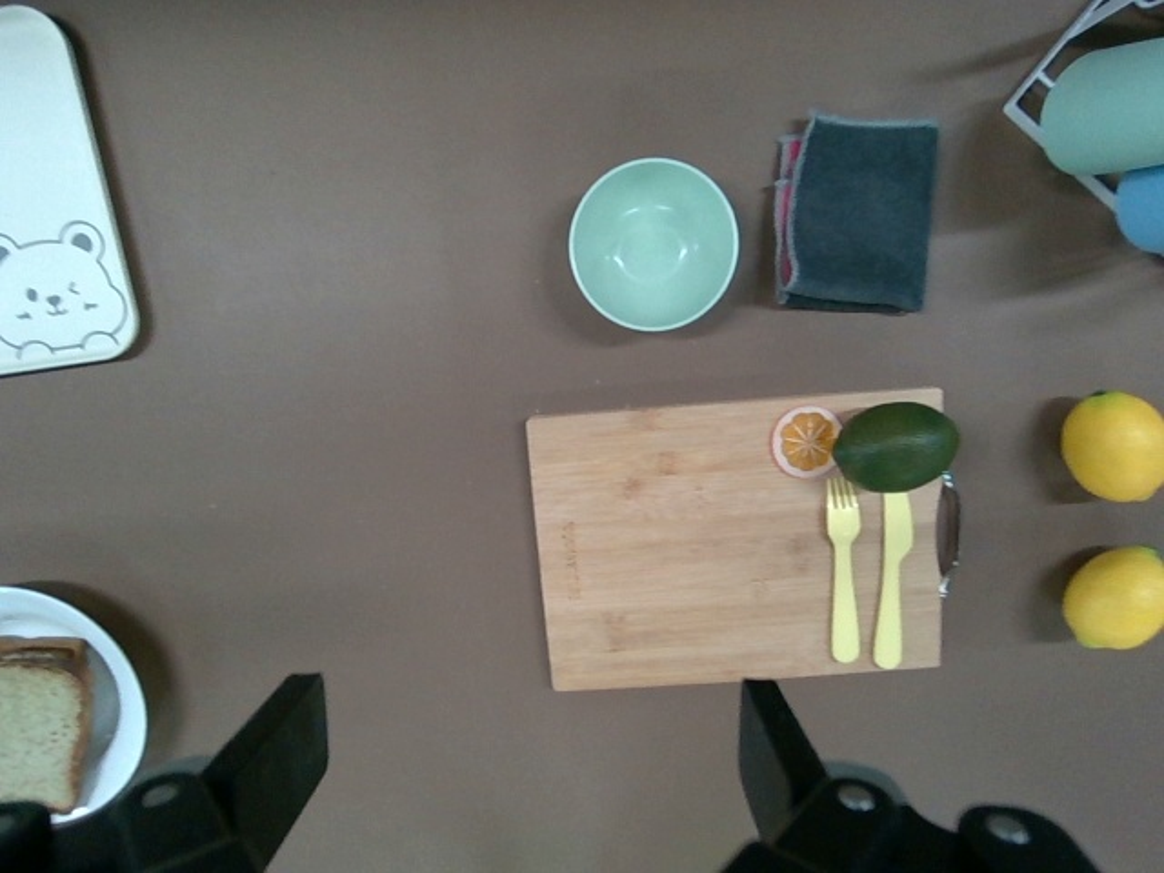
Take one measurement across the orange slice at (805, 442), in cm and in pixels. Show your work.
True size ≈ 5.7 cm
Opposite edges: (805, 406), (805, 477)
Size in the image = 477 − 406 = 71 px
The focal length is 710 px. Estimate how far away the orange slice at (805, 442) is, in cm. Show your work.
Distance = focal length × true size ÷ size in the image = 710 × 5.7 ÷ 71 = 57.0 cm
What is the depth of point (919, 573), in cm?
57.6
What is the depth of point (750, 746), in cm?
13.9
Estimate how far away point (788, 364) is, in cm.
56.4
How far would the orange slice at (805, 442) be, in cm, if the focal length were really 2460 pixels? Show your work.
Distance = focal length × true size ÷ size in the image = 2460 × 5.7 ÷ 71 = 197.5 cm
